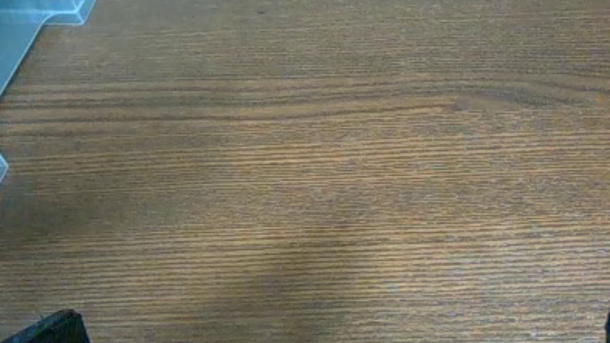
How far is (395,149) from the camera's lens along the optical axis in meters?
0.242

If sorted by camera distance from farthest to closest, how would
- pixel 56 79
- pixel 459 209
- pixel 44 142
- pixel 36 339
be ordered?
1. pixel 56 79
2. pixel 44 142
3. pixel 459 209
4. pixel 36 339

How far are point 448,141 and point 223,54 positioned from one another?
0.135 meters

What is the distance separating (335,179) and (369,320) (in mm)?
67

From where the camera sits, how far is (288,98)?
26.5 centimetres

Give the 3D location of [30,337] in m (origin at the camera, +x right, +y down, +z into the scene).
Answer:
(-0.043, 0.026, 0.080)

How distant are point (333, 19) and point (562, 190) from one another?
16.0 cm

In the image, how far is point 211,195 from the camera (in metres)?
0.235

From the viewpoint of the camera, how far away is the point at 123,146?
25.4 cm

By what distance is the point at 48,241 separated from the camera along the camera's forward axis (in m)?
0.227

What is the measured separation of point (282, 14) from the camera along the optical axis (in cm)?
30.2

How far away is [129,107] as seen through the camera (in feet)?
0.882

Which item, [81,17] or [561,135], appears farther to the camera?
[81,17]

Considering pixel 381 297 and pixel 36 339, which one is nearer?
pixel 36 339

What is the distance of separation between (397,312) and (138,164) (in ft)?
0.460

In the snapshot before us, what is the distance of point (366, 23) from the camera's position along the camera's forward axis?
0.293m

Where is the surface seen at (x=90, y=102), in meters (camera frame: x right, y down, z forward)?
(-0.114, -0.037, 0.272)

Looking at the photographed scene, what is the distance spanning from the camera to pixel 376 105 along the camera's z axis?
258mm

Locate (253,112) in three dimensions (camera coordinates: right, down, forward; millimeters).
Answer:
(-27, -31, 261)

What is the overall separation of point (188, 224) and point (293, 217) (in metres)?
0.047

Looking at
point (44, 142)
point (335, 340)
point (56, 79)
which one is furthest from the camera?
point (56, 79)

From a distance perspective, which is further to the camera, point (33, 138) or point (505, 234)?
point (33, 138)

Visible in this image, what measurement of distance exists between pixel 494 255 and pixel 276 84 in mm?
140
